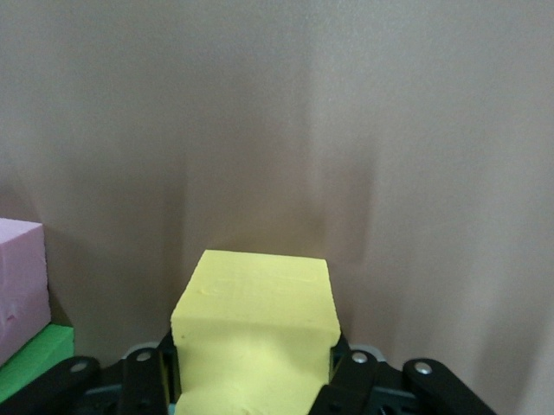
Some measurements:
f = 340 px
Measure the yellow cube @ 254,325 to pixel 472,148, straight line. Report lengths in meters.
0.125
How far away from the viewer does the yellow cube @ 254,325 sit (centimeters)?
11.5
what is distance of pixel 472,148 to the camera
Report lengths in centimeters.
15.4
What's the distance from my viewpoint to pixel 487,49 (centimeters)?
14.1
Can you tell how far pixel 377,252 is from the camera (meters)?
0.170
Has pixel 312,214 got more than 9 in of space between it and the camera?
no
